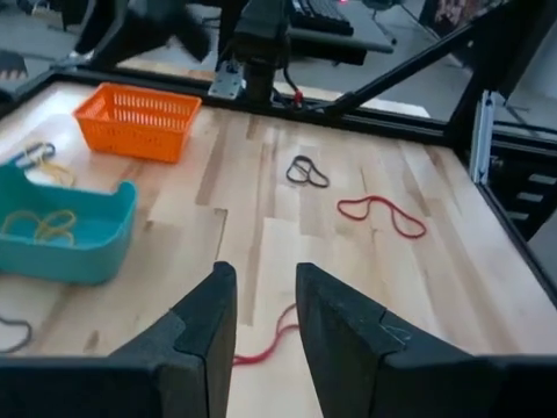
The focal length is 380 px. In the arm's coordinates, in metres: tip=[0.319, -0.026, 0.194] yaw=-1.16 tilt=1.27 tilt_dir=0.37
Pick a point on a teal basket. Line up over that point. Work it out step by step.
Teal basket: at (81, 261)
Where the gripper would land: below the picture
Gap right in the picture ~ -0.115 m
Gap up in the picture ~ 0.147 m
Picture right, in the arm's axes = (cos(yaw), sin(yaw)) = (cos(-1.16), sin(-1.16)) = (0.399, -0.917)
Picture up, in the arm's axes = (-sin(yaw), cos(yaw)) = (0.917, 0.399)
Move = gap right * picture right + gap up * picture up = -0.115 * (0.399, -0.917) + 0.147 * (0.917, 0.399) = (0.089, 0.164) m
Goal = tip + move = (0.319, -0.026) + (0.089, 0.164) = (0.408, 0.138) m
Distance to move = sqrt(0.089**2 + 0.164**2) = 0.187 m
Lined up to begin with (within 0.02 m)? 0.187 >= 0.02, so no
